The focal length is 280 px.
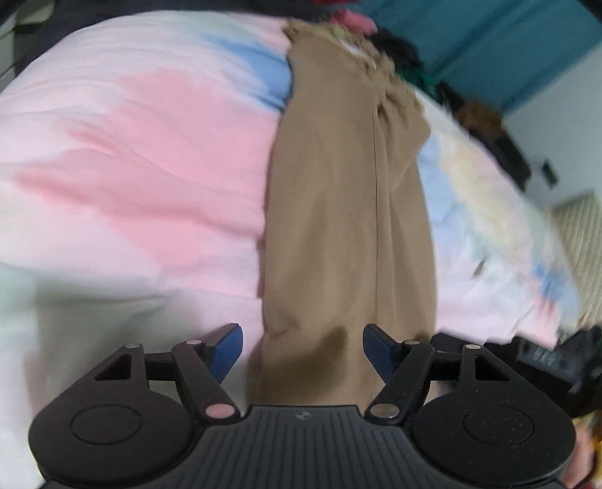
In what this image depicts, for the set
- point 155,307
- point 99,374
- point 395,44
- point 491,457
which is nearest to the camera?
point 491,457

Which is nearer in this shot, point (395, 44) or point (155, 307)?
point (155, 307)

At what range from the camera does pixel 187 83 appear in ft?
0.765

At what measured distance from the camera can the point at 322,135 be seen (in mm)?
260

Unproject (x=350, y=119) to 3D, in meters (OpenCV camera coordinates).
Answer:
(0.059, -0.160, 0.285)

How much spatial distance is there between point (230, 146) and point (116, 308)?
0.542ft

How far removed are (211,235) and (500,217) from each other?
718 mm

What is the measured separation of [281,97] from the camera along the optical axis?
290 mm

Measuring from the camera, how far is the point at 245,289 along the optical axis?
0.194 meters

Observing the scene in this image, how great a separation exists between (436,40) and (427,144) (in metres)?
1.446

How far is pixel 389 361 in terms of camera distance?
0.110 m

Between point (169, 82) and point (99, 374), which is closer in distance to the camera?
point (99, 374)

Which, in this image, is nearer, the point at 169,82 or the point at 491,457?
the point at 491,457

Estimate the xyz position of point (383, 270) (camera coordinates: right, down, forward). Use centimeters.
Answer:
(7.3, 0.7, 23.4)

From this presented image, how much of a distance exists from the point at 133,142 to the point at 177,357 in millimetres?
183

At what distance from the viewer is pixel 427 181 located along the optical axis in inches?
16.11

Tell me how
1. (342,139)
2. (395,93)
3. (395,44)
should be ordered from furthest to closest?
(395,44) > (395,93) > (342,139)

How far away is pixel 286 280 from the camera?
195 mm

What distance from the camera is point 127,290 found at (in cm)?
15.0

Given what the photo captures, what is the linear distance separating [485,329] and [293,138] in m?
0.353

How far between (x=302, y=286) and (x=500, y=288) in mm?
433

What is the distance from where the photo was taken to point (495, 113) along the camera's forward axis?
4.170 ft

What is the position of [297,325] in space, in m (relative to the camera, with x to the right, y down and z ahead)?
(0.000, 0.042, 0.183)
